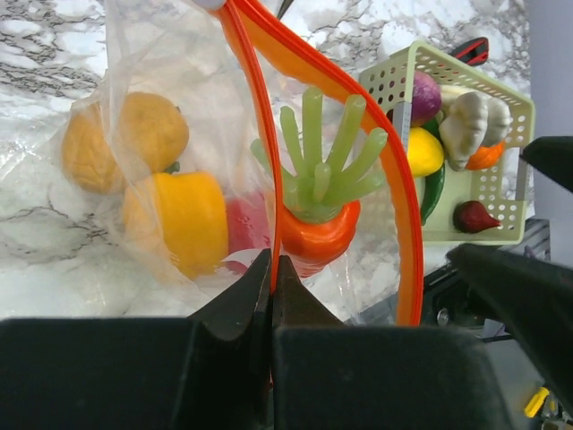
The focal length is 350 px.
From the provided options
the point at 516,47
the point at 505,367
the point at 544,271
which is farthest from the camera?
the point at 505,367

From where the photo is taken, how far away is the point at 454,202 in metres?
0.547

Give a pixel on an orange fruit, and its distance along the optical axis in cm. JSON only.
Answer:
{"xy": [125, 139], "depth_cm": 24.1}

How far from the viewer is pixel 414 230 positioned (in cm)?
15.5

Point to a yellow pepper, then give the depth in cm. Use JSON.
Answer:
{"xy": [175, 220], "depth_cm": 24.1}

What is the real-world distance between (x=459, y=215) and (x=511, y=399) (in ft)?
1.526

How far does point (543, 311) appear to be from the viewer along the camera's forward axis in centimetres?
12.4

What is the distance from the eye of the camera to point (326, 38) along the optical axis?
0.390m

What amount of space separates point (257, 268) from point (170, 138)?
0.162 metres

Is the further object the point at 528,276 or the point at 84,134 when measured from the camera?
the point at 84,134

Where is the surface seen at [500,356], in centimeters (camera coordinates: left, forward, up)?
(-41.3, 67.6, -26.8)

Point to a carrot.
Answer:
(318,228)

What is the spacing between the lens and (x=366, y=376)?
31mm

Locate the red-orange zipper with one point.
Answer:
[404,242]

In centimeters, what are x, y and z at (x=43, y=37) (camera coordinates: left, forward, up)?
(17.6, 24.9, 13.1)

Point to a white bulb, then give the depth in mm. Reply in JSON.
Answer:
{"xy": [471, 121], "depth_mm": 386}

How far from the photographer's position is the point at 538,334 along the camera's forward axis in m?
0.131

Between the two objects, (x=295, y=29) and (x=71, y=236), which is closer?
(x=71, y=236)

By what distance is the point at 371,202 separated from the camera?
0.407m

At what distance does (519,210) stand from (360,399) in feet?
1.954

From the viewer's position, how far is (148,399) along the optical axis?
3.0cm

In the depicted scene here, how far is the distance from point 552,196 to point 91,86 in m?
0.832
